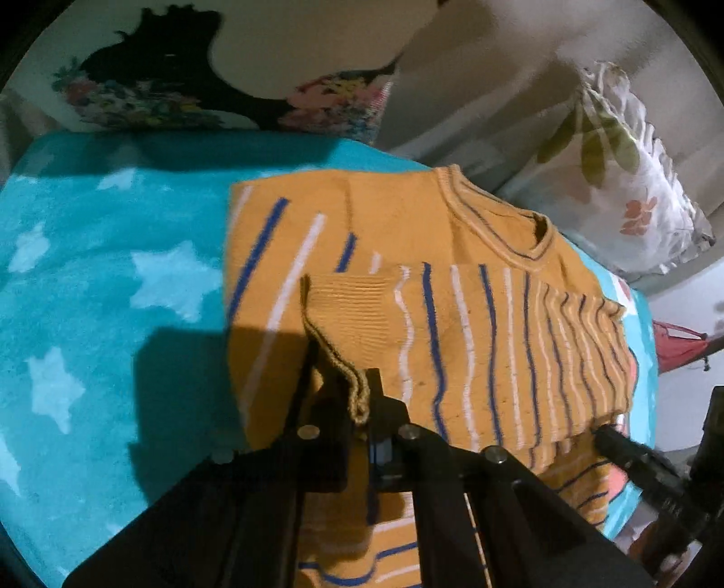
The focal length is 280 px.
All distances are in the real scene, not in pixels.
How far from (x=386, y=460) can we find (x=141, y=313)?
147 mm

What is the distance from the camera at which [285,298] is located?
12.6 cm

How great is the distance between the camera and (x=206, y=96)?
0.382ft

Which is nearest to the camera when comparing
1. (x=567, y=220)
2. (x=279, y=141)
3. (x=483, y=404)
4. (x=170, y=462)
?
(x=170, y=462)

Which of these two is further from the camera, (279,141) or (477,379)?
(279,141)

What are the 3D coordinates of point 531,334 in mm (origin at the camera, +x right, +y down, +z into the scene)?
(131, 23, 183)

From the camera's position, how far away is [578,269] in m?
0.25

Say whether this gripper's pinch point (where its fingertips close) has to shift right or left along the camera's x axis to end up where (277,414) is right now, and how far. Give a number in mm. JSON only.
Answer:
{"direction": "left", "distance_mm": 36}

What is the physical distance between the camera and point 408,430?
0.08 metres

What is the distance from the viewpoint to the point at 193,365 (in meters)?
0.13

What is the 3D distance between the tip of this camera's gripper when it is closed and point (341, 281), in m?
0.05

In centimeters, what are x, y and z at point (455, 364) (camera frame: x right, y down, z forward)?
(5.4, 3.4, 14.9)

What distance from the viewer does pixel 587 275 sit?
9.84 inches

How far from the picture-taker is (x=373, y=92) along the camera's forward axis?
0.17 meters

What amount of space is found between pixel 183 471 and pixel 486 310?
0.679 feet

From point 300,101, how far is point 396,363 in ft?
0.57

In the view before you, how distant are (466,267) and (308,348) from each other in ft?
0.40

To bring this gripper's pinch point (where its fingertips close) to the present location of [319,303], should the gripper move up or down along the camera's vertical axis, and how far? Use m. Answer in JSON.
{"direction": "up", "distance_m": 0.035}

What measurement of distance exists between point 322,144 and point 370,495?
0.778 ft

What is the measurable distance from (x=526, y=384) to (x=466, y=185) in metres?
0.17

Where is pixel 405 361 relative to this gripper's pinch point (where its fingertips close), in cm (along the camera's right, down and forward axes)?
(2.4, -0.5, 0.9)

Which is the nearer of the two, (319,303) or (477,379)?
(319,303)

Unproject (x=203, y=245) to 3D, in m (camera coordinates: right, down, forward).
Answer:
(-0.094, -0.035, 0.146)

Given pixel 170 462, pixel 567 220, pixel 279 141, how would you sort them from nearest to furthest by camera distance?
1. pixel 170 462
2. pixel 279 141
3. pixel 567 220

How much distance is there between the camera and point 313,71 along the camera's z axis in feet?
0.40

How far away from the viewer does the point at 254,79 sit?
4.48 inches

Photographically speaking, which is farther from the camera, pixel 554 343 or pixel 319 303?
pixel 554 343
